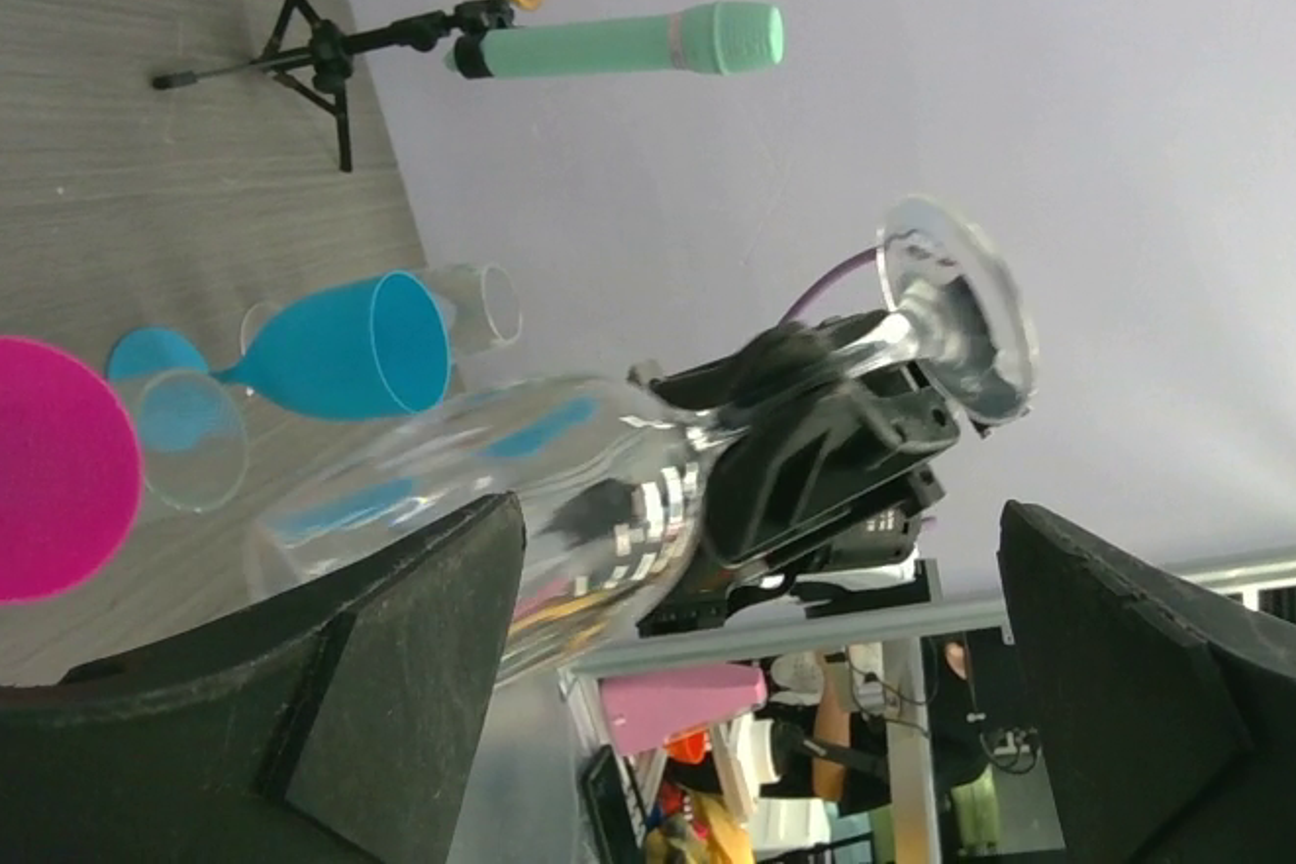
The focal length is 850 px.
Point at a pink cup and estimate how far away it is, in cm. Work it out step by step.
Position in the image: (42, 461)
Opposite edges: (42, 343), (42, 598)
Size in pixels = 598 - 343 = 255 px
Real size ≈ 8.3 cm
Distance = focal length * real size / size in pixels = 850 * 8.3 / 255 = 27.7 cm
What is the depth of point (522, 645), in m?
0.17
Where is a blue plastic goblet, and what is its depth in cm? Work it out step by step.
Position in the image: (348, 355)
Opposite edges: (314, 295), (348, 419)
Size in pixels = sqrt((348 - 314)^2 + (419 - 295)^2) = 129 px
Real size ≈ 7.1 cm
Distance = focal length * real size / size in pixels = 850 * 7.1 / 129 = 46.8 cm
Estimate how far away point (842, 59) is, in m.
0.81
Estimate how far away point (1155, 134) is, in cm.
81.1
